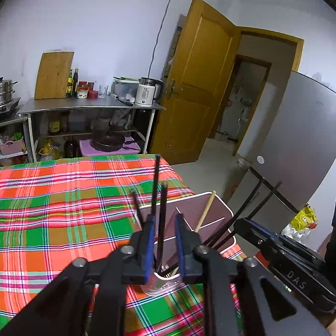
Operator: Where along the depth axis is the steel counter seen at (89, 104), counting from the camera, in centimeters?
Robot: 99.0 cm
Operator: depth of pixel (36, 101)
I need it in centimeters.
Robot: 88.8 cm
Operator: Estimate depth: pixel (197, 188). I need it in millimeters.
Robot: 1723 mm
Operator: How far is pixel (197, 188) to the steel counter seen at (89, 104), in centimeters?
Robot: 134.5 cm
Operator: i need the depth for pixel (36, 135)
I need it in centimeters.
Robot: 100.1 cm
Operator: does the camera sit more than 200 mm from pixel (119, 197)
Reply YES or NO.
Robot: YES
